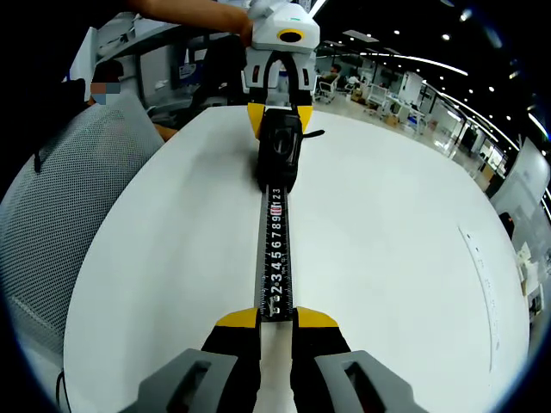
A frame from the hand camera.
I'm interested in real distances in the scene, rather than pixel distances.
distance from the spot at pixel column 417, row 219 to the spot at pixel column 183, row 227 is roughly 12.2 in
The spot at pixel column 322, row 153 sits 11.5 in from the camera.
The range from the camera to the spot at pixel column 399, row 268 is 6.3 in.
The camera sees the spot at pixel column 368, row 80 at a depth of 143.2 in.
